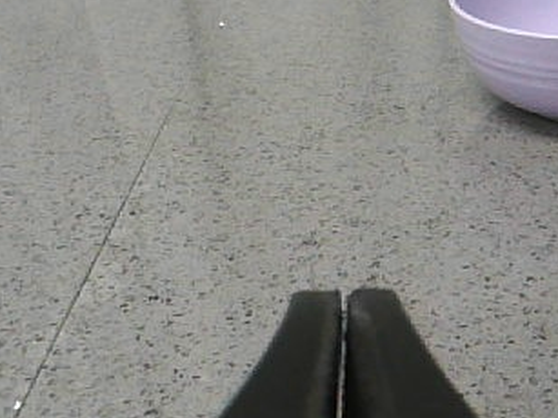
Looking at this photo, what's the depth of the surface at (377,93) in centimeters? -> Approximately 49.6 centimetres.
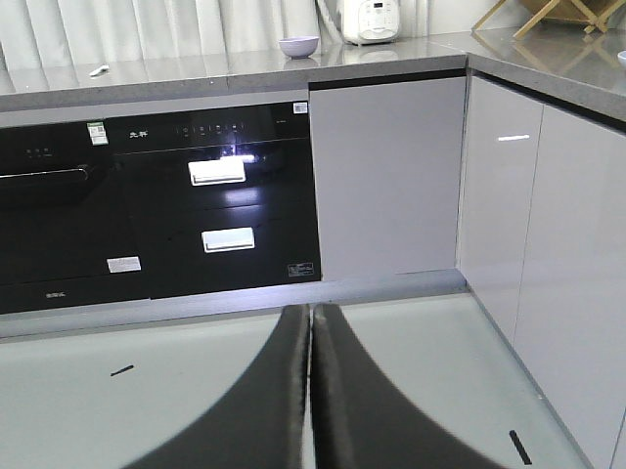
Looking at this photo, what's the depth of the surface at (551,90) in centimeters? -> Approximately 98.7 centimetres.
